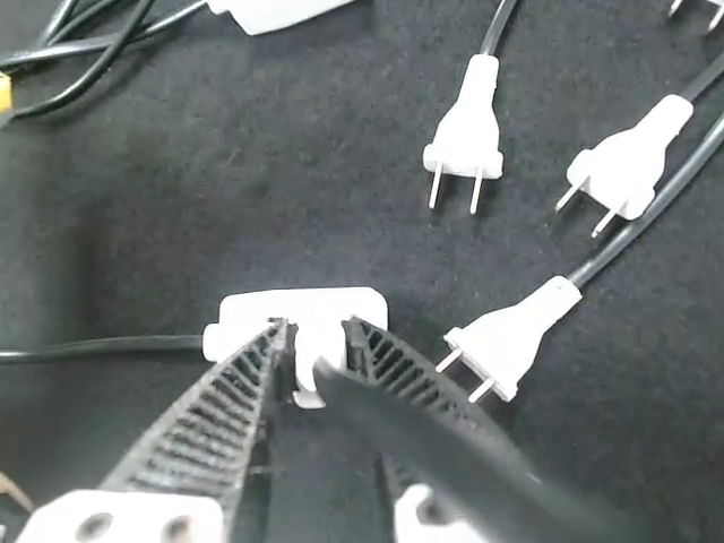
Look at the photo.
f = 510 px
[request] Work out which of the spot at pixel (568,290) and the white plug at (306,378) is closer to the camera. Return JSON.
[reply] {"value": "white plug at (306,378)"}
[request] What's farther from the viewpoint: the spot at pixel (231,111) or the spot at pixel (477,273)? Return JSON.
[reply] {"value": "spot at pixel (231,111)"}
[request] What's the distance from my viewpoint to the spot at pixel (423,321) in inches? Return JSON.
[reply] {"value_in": 6.3}
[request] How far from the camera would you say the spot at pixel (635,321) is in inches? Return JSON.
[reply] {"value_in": 5.9}
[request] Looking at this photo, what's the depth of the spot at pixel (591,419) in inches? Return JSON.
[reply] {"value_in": 5.8}
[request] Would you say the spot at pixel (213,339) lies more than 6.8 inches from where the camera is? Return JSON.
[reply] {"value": false}
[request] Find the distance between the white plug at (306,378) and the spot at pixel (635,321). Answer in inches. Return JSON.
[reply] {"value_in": 3.8}
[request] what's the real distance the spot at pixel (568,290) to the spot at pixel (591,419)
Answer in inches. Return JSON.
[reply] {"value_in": 1.5}
